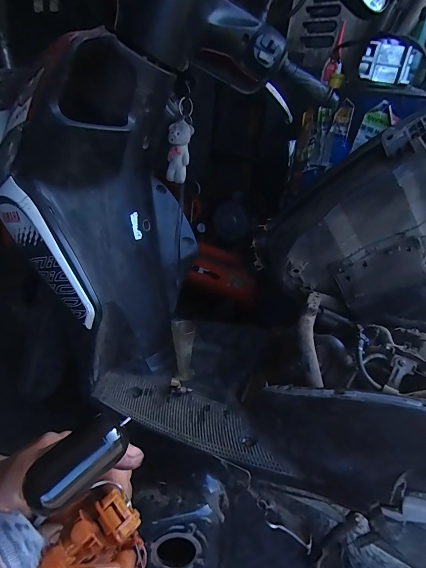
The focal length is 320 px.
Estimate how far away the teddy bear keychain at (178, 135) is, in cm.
62.4
